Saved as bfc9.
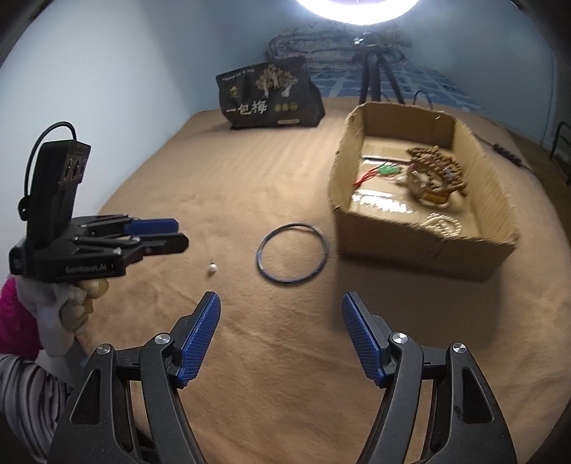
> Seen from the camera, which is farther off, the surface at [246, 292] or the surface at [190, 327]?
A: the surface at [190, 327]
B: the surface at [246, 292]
B
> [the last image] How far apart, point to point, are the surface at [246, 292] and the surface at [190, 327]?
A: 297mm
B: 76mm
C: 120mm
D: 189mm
C
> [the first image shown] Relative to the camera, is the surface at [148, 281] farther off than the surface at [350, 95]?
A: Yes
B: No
B
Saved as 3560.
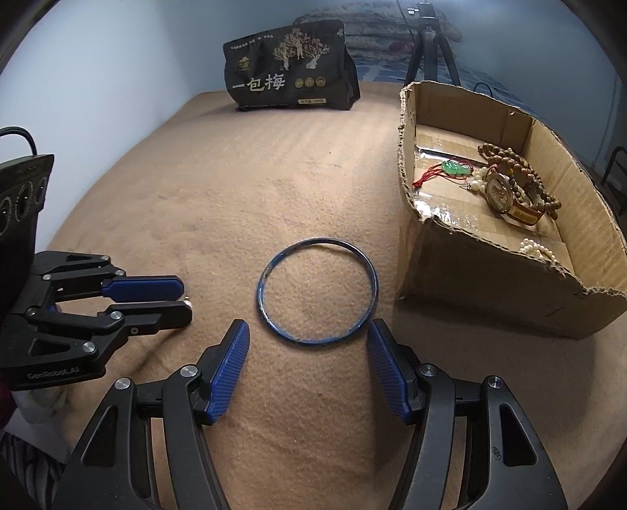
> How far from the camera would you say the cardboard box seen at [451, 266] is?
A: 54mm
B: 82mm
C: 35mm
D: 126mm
B
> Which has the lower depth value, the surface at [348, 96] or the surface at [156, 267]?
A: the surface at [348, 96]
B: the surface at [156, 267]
B
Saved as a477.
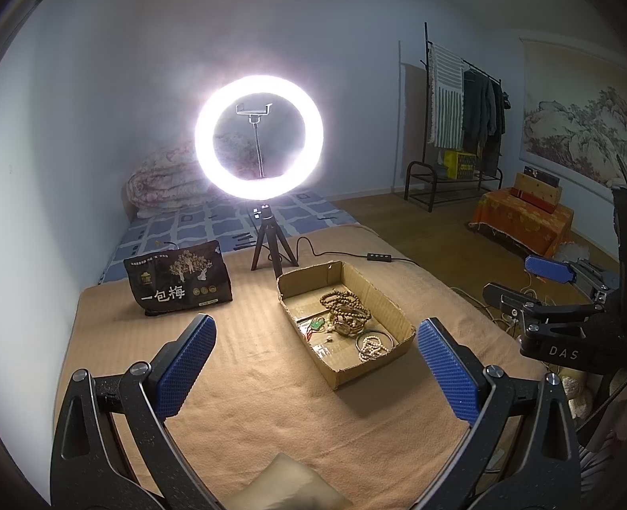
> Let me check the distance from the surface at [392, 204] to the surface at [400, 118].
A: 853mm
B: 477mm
A
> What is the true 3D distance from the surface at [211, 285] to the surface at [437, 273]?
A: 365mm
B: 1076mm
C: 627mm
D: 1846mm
B
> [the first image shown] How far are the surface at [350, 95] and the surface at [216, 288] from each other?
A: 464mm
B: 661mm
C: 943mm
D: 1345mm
B
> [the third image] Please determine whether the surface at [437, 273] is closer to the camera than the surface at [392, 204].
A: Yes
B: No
A
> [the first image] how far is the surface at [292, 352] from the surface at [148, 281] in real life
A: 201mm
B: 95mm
A
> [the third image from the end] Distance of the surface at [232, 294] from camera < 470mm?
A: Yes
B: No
A
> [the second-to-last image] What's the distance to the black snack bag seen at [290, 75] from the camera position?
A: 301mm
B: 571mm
A
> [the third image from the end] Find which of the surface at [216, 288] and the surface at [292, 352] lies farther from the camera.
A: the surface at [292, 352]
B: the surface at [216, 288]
B
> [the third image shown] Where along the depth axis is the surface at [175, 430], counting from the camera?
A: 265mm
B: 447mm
A
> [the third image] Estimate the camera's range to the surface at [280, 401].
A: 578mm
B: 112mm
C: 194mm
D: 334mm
D
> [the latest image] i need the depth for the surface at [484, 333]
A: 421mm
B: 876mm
A
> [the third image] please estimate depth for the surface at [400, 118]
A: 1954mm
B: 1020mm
A
